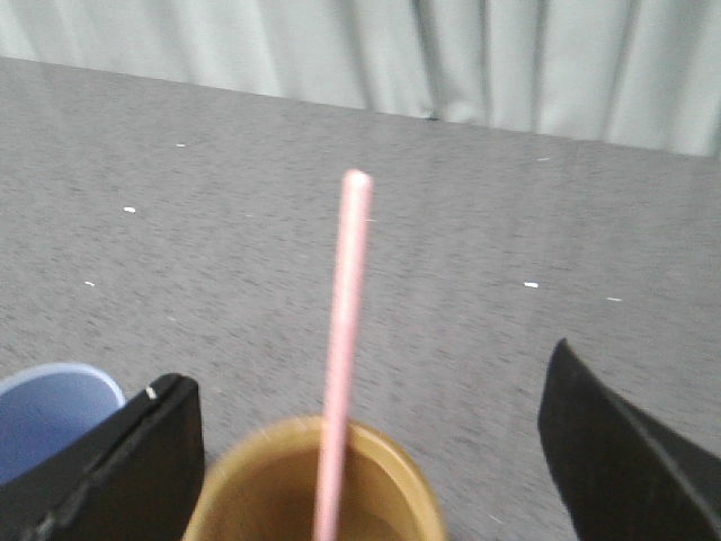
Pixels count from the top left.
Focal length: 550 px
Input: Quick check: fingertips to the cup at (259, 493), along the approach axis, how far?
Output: 6.4cm.
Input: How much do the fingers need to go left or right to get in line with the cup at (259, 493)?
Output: Left by 3.9cm.
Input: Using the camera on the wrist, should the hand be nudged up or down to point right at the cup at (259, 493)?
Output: Down.
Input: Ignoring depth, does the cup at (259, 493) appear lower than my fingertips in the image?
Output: Yes.
